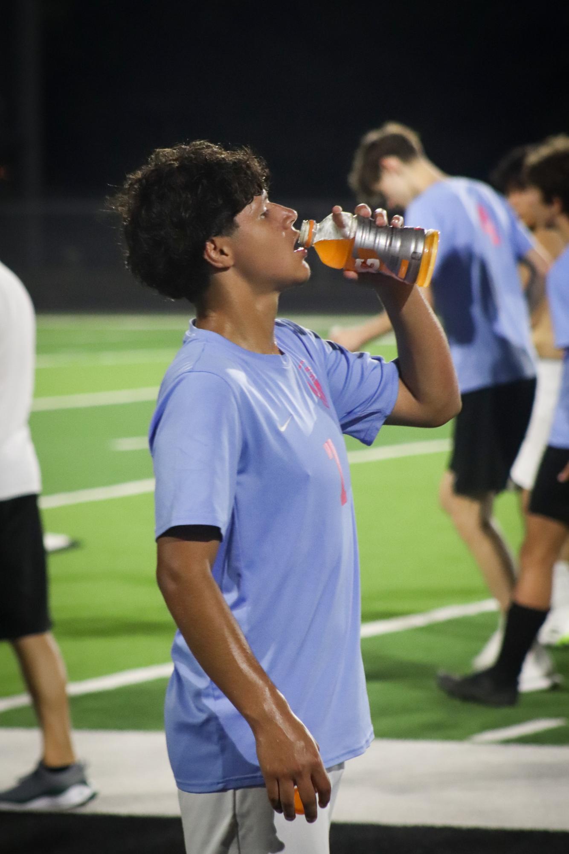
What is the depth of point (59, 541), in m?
15.35
